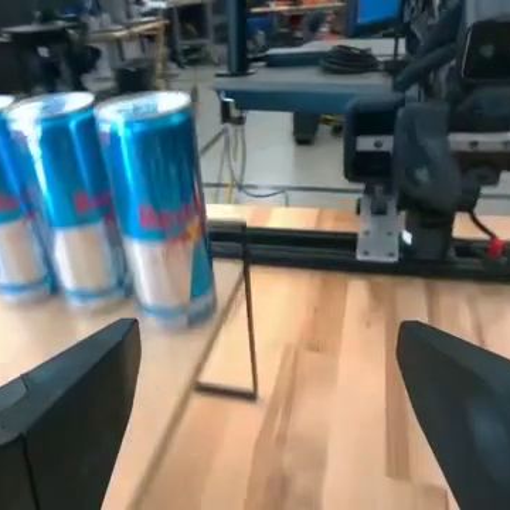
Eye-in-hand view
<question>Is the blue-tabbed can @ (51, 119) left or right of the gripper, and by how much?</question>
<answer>left 106 mm</answer>
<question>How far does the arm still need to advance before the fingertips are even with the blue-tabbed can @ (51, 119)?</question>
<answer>161 mm</answer>
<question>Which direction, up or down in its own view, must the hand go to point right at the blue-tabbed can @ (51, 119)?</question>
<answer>up</answer>
